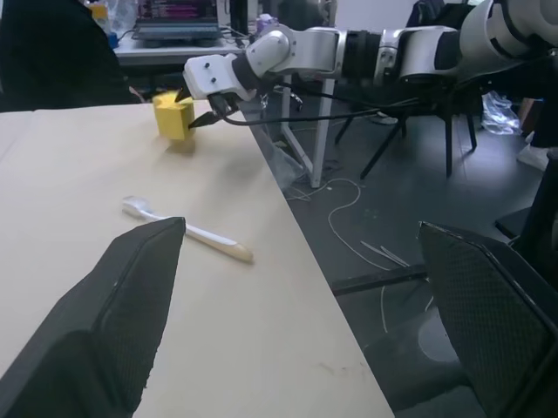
Input: what depth is the point at (266, 42) at
(in millimetres)
Output: approx. 425 mm
Input: Compute the norm of the vector from the point at (247, 254) to the point at (266, 42). (in millimetres)
Output: approx. 266 mm
Input: What is the distance between the camera and the point at (527, 14), in millimetres?
Output: approx. 276 mm
Input: Given the point at (397, 81) and the point at (302, 379), return the one farther from the camera.
Output: the point at (397, 81)
Input: What depth does the camera see the point at (247, 254) at, in millimetres?
Output: approx. 359 mm
Input: Need depth of the point at (330, 367) from the camera. (in millimetres)
Output: approx. 267 mm
Input: Distance of the point at (466, 232) from the lens, in millimetres?
Output: approx. 85 mm
